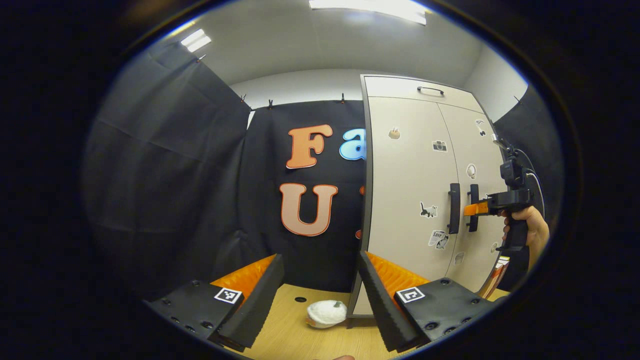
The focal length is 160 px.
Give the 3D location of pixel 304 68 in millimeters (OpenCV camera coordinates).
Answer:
(-258, -2164, 2009)

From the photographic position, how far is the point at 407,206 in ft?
1.147

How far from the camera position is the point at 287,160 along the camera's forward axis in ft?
3.099

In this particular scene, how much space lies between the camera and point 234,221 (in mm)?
802

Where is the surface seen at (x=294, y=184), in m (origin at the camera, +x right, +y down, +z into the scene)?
(-0.142, 0.009, 0.900)

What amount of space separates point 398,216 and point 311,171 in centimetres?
62.2

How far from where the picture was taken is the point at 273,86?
6.596ft

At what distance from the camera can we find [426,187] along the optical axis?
34.4 cm

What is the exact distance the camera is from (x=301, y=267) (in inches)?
32.43

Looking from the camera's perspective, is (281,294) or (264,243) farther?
(264,243)

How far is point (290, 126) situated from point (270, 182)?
1.491 feet

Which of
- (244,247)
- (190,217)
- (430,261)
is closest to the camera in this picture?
(430,261)

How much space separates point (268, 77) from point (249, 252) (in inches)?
111.64

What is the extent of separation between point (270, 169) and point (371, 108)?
0.720 metres

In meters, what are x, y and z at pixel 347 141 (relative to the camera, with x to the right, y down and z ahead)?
(0.166, -0.276, 0.910)

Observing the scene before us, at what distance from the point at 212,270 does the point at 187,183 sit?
49.0 cm

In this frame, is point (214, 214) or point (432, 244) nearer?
point (432, 244)

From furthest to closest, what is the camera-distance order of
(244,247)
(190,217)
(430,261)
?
(244,247), (190,217), (430,261)

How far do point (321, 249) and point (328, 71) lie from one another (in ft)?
8.448

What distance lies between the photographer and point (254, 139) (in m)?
0.977

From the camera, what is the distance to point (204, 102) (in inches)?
21.97

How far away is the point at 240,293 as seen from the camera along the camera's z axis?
63 millimetres
